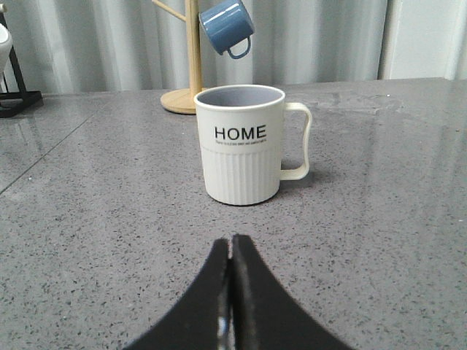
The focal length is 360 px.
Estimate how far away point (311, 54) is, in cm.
77.3
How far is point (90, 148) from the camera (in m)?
0.48
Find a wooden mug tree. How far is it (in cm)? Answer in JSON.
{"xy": [177, 101], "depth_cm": 62.3}
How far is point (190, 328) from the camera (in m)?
0.07
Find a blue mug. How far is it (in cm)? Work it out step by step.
Location: (226, 23)
Opposite edges: (210, 41), (250, 19)
Span in the image = sqrt((250 - 210)**2 + (41 - 19)**2) = 46 px
Real span ~ 7.1 cm
Depth = focal length * real span / span in the image = 360 * 7.1 / 46 = 55.6 cm
